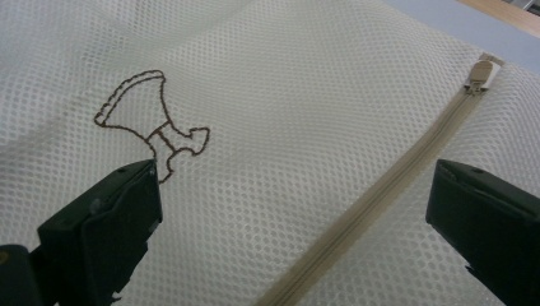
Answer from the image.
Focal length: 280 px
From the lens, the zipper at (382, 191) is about 14.6 centimetres away.
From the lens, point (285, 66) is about 19.2 centimetres away.
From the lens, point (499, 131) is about 15.9 centimetres away.
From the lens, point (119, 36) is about 19.4 centimetres away.
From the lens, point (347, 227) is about 13.9 centimetres away.
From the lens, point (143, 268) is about 12.5 centimetres away.
